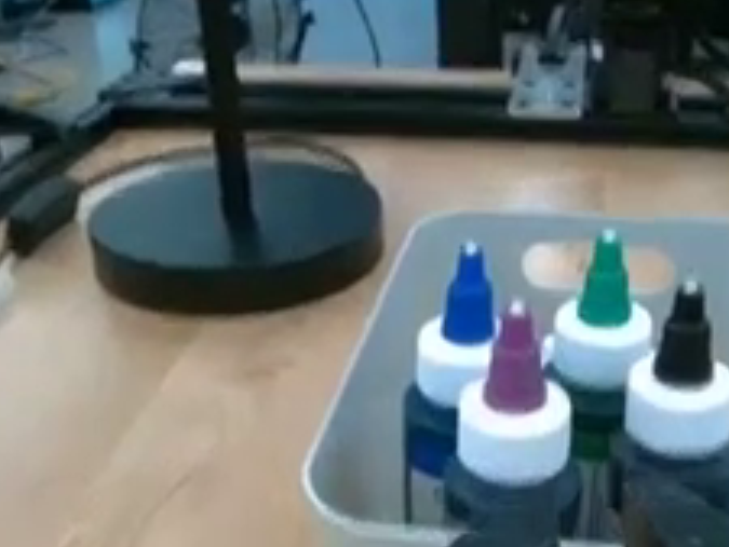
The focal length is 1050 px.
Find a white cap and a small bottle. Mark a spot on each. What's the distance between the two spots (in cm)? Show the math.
White cap: pixel (678, 415), depth ≈ 26.0 cm
Small bottle: pixel (513, 474), depth ≈ 25.3 cm
Offset in the image plane ≈ 4.3 cm
Depth offset = 26.0 - 25.3 = 0.7 cm
Straight-line distance = √(offset in the image plane² + depth offset²) = √(4.3² + 0.7²) = 4.4 cm
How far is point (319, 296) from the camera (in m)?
0.520
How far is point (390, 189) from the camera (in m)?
0.645
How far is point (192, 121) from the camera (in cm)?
73.4
